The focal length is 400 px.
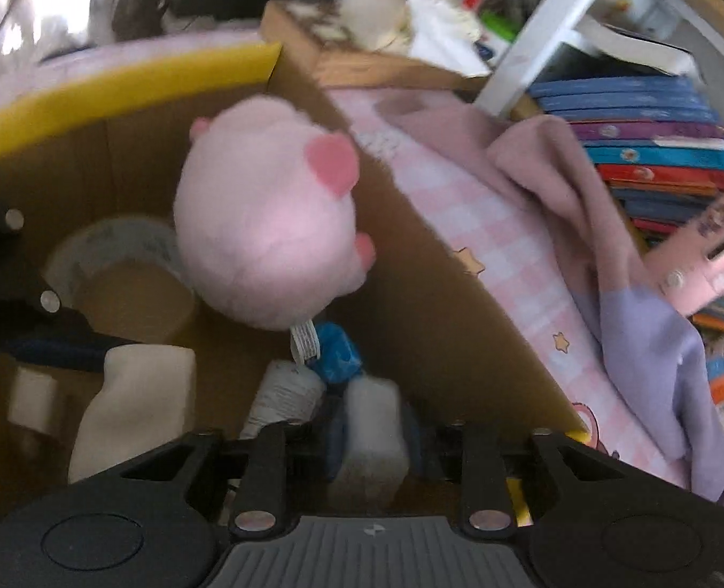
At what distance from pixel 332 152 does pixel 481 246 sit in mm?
239

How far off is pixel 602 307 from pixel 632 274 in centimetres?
4.3

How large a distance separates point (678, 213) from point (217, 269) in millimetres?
476

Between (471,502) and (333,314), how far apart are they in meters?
0.166

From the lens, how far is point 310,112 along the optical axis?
0.585 ft

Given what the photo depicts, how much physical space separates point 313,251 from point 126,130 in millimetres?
127

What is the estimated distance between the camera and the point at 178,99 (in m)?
0.169

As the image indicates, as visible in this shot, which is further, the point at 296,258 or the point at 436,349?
the point at 436,349

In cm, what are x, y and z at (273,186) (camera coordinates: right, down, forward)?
(-2.7, -3.3, 11.6)

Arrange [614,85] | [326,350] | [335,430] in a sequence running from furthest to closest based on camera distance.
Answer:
1. [614,85]
2. [326,350]
3. [335,430]

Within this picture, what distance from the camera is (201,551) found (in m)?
0.044

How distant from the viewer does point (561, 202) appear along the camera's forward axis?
32.9cm

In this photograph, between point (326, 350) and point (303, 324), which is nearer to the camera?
point (303, 324)

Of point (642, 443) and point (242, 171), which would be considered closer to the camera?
point (242, 171)

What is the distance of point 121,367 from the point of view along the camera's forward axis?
3.84 inches

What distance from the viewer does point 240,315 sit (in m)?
0.141

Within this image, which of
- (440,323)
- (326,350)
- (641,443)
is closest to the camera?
(440,323)

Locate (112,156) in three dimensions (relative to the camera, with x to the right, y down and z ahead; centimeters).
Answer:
(-13.0, -7.3, 16.9)

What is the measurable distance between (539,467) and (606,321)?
0.281 metres

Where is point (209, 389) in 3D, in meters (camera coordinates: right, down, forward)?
(-0.080, 0.049, 0.194)

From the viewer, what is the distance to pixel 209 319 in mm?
211

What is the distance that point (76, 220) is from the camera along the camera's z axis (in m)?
0.184

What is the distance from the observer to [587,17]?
31.3 centimetres
